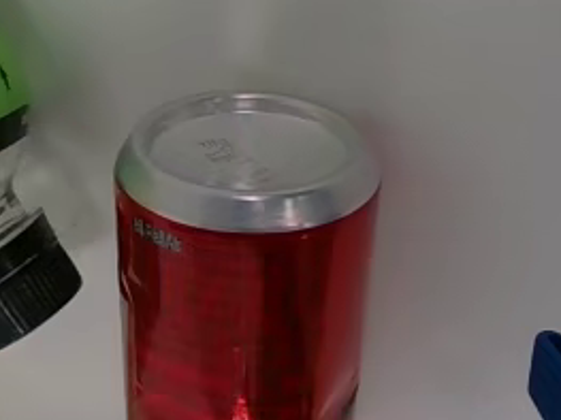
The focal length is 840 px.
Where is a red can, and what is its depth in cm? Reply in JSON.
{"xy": [248, 346], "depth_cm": 15.3}
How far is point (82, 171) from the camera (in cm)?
22.5
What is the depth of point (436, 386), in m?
0.20
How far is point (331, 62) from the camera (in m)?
0.18
